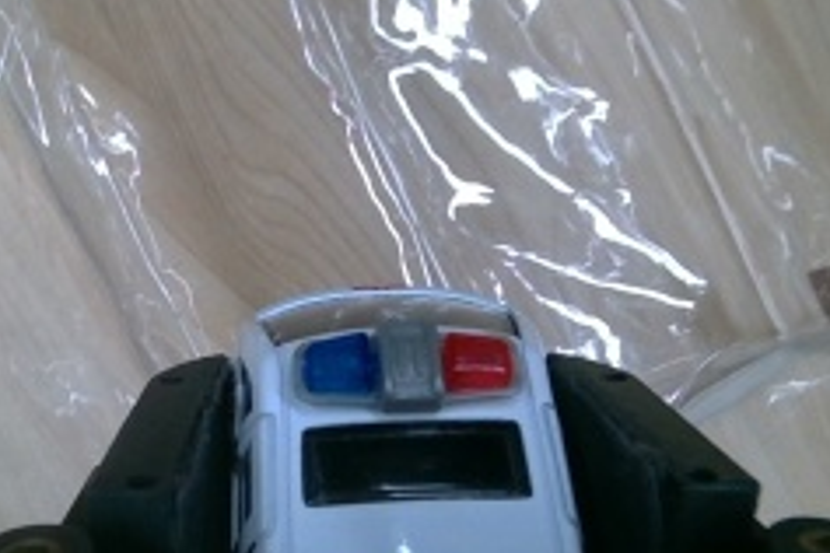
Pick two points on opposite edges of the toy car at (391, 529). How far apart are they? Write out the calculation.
Real size: about 3.6 cm
Edge pixels: (233, 533), (576, 526)
Size in the image = sqrt((576 - 233)^2 + (533 - 526)^2) = 343 px
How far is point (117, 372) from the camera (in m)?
0.24
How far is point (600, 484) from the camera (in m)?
0.08
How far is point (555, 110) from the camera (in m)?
0.26
